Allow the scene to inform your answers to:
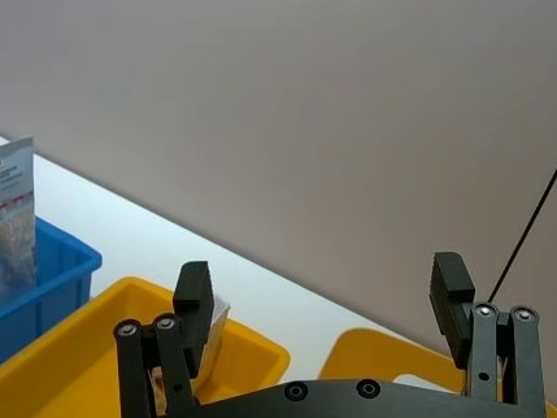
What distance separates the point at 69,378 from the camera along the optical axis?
0.450 meters

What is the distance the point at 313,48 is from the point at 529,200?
266 mm

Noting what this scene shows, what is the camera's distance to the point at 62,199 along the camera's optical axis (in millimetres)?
718

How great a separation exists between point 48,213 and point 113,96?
0.582 ft

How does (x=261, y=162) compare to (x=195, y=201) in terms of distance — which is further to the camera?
(x=195, y=201)

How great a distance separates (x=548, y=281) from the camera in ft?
1.664

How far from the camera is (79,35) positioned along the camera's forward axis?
68.2 cm

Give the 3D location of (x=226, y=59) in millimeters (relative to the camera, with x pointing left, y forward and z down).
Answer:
(59, 595, -173)

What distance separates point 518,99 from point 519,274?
18.5cm

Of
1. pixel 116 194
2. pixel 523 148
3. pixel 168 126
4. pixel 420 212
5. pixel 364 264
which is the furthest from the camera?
pixel 116 194

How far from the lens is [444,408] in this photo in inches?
4.45

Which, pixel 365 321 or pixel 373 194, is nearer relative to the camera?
pixel 373 194

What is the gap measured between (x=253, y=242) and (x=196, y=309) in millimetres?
513

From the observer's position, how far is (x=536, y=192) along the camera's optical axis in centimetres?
47.9

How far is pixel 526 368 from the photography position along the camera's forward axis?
13.6 cm

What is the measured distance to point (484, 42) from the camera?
0.447 metres

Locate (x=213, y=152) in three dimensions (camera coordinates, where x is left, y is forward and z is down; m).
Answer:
(0.082, 0.657, -0.072)

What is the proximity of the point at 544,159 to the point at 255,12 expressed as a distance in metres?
0.331

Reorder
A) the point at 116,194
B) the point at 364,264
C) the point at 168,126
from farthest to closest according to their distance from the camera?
the point at 116,194, the point at 168,126, the point at 364,264

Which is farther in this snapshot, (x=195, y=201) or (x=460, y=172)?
(x=195, y=201)

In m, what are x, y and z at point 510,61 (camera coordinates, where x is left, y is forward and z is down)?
(-0.205, 0.442, -0.130)

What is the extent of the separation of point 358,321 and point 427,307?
0.090 meters

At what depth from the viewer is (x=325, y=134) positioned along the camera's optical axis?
0.569 metres
